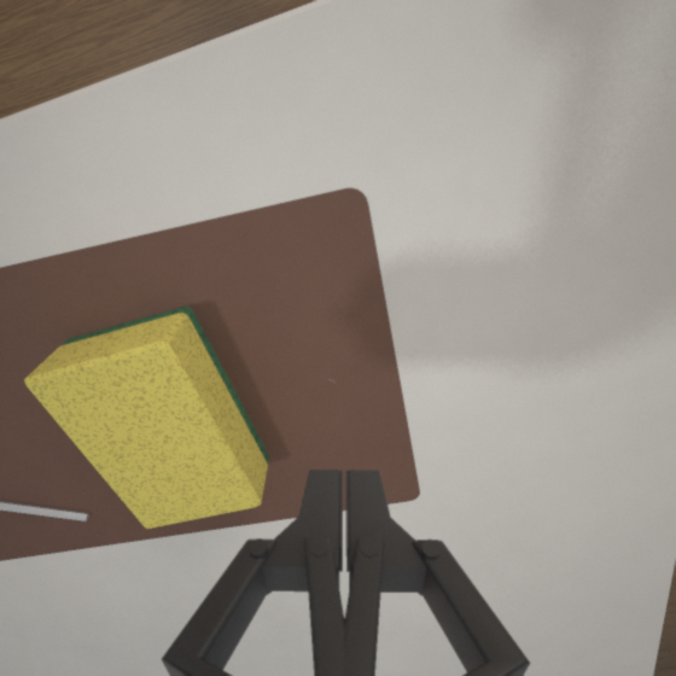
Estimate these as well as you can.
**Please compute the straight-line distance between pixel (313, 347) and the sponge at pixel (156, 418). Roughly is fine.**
82 mm.

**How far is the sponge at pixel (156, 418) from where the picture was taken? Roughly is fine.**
197 mm.

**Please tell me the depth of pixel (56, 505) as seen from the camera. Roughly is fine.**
283 mm.

